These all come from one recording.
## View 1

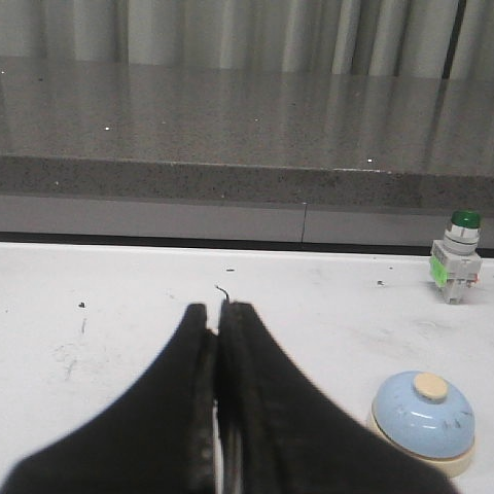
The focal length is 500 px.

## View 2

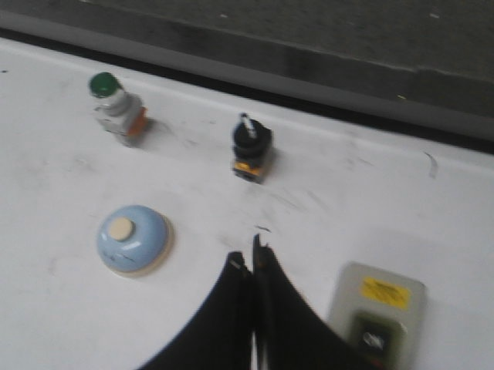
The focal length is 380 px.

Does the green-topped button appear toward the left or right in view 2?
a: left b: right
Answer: a: left
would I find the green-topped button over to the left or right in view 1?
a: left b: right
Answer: b: right
